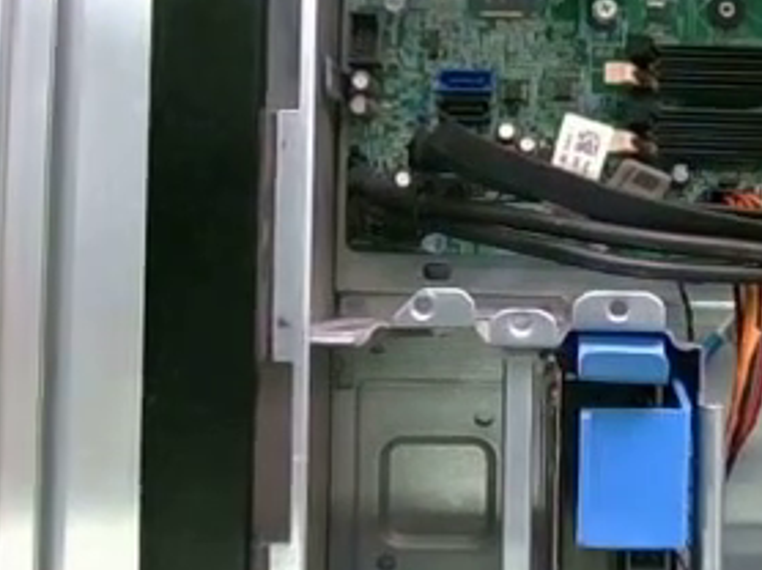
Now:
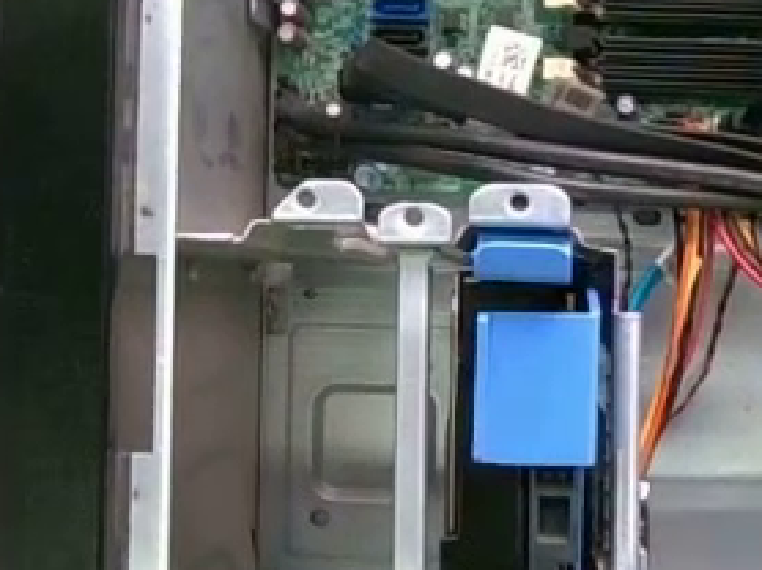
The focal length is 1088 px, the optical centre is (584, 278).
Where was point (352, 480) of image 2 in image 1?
[417, 528]
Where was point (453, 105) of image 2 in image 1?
[528, 188]
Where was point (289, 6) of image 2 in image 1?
[360, 80]
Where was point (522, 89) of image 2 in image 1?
[595, 174]
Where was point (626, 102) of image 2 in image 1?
[680, 171]
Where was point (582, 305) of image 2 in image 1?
[672, 399]
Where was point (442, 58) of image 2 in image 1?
[506, 129]
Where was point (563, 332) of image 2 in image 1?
[657, 427]
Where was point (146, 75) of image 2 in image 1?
[282, 197]
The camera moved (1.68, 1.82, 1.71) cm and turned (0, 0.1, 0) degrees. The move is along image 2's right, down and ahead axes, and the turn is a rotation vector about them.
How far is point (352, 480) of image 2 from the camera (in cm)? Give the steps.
In image 1: (417, 528)
Lens distortion: small
With the camera's turn undone = (417, 528) rotated by (0, -0.1, 0) degrees = (415, 528)
Disparity in x = 415 − 352 = 63 px
Pixels from centre = 415 − 584 = -169 px
Depth = (focal length × move right − pixels from centre × move ahead) ÷ disparity = (1088 × 1.68 − (-169) × 1.71) ÷ 63 = (1827.84 − (-288.99)) ÷ 63 = 2116.83 ÷ 63 = 33.6 cm
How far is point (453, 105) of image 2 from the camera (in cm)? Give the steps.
In image 1: (528, 188)
Lens distortion: small
With the camera's turn undone = (528, 188) rotated by (0, -0.1, 0) degrees = (526, 188)
Disparity in y = 188 − 105 = 83 px
Pixels from centre = 188 − 278 = -90 px
Depth = (focal length × move down − pixels from centre × move ahead) ÷ disparity = (1088 × 1.82 − (-90) × 1.71) ÷ 83 = (1980.16 − (-153.9)) ÷ 83 = 2134.06 ÷ 83 = 25.7 cm
